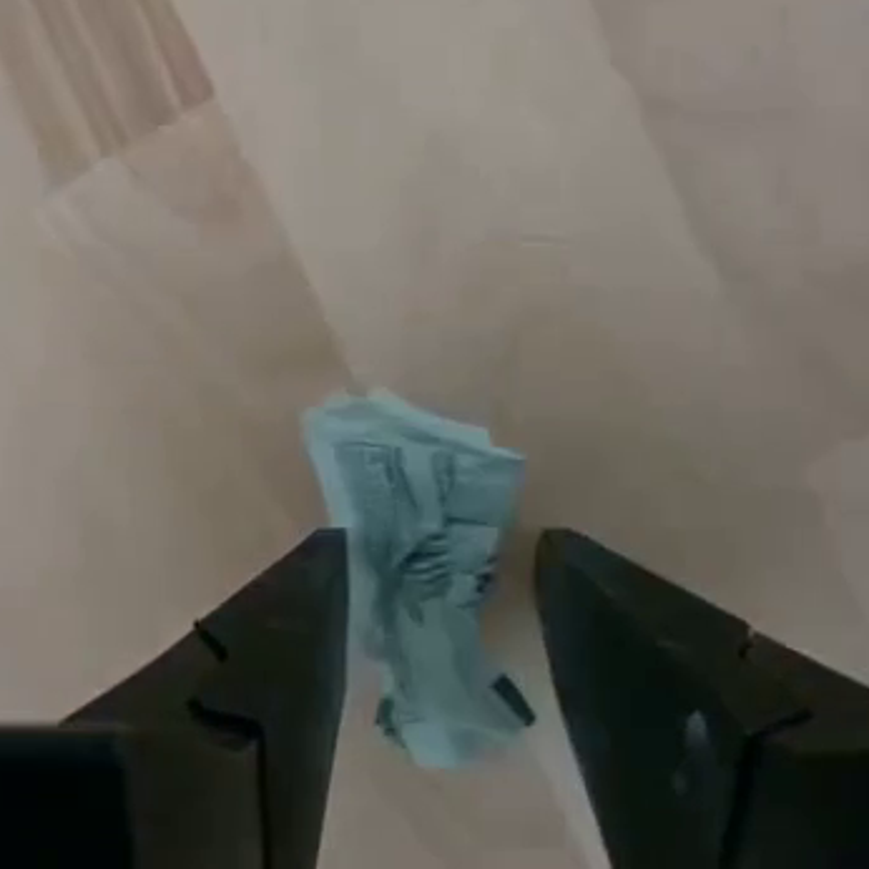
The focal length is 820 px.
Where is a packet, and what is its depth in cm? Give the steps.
Position in the image: (415, 568)
Edges: (403, 400), (479, 754)
Size in pixels = sqrt((479 - 403)^2 + (754 - 400)^2) = 362 px
Real size: about 5.0 cm
Depth = focal length * real size / size in pixels = 820 * 5.0 / 362 = 11.3 cm
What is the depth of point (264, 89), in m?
0.106
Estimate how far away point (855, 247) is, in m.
0.095
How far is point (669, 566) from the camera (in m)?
0.106
